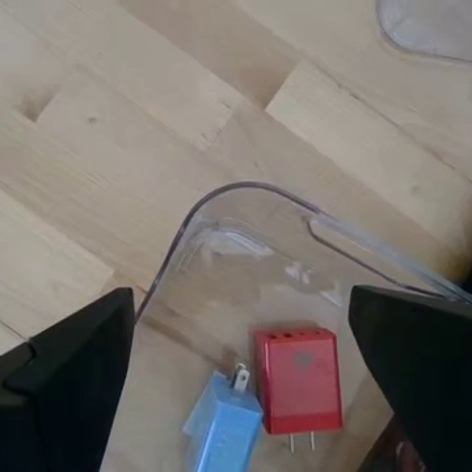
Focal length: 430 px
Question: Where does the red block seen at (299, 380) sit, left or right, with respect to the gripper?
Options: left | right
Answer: right

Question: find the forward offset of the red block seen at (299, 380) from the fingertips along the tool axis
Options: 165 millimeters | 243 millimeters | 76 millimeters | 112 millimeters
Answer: 112 millimeters

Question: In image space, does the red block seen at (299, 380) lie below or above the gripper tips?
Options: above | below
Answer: below

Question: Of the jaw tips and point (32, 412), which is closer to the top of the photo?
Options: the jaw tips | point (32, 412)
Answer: the jaw tips

